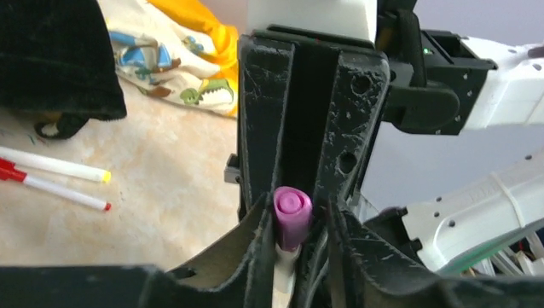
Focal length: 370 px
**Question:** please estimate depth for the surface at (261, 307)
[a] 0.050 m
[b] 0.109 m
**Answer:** [b]

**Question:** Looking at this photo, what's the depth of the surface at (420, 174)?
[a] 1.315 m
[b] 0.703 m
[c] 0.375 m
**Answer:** [b]

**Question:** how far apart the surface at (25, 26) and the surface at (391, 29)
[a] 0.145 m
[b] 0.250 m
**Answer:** [b]

